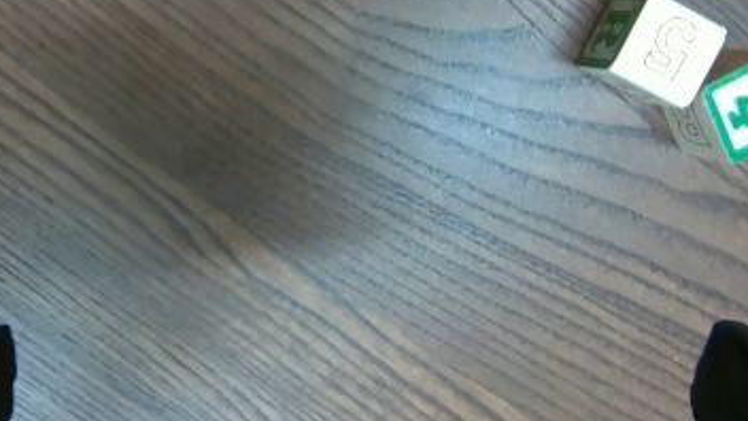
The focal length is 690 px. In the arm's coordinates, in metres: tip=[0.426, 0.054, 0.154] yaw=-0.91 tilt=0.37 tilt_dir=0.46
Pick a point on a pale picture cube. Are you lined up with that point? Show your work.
Pale picture cube: at (653, 47)
Where the gripper would land: (290, 169)
Error right in the picture ≈ 0.118 m
Error up in the picture ≈ 0.045 m
Picture right, in the arm's axes = (cos(yaw), sin(yaw)) = (cos(-0.91), sin(-0.91)) = (0.614, -0.790)
Picture up, in the arm's axes = (-sin(yaw), cos(yaw)) = (0.790, 0.614)
Move = error right × picture right + error up × picture up = 0.118 × (0.614, -0.790) + 0.045 × (0.790, 0.614) = (0.108, -0.066) m
New position = tip + move = (0.426, 0.054) + (0.108, -0.066) = (0.534, -0.012) m
Length of the move = √(0.108² + (-0.066)²) = 0.127 m
Lined up (within 0.02 m)? 0.127 ≥ 0.02, so no
